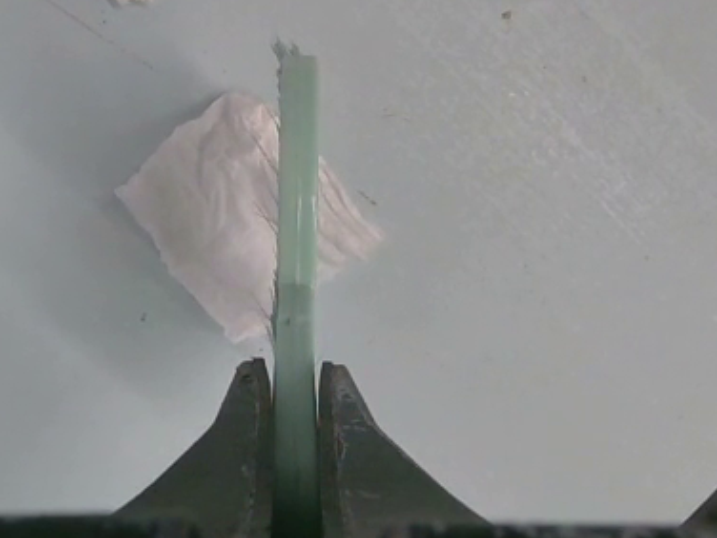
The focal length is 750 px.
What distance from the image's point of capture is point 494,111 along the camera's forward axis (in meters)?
0.35

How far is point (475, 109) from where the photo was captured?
350 millimetres

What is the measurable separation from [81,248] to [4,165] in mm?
50

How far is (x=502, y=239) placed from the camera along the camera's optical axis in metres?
0.36

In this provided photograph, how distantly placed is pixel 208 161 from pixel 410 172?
0.09m

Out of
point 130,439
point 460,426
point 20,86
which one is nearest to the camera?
point 20,86

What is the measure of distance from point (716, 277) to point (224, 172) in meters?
0.25

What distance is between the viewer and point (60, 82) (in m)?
0.32

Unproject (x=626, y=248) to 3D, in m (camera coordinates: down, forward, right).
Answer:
(-0.010, 0.370, 0.130)

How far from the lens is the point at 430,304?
35.9 centimetres

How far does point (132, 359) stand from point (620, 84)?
263 mm

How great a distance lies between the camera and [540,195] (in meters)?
0.36

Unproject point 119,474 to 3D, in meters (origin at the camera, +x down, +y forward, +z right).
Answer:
(0.098, 0.347, -0.114)

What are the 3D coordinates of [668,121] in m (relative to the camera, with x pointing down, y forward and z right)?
(-0.070, 0.365, 0.147)

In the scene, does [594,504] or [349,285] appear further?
[594,504]

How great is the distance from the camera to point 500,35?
1.141ft

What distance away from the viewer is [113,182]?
12.98 inches

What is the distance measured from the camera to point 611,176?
36.4 centimetres

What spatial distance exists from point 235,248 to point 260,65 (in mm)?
83

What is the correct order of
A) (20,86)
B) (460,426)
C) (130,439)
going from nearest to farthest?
(20,86) → (130,439) → (460,426)

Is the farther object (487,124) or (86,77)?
(487,124)

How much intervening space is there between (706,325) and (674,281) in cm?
2.9

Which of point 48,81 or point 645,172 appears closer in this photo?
point 48,81
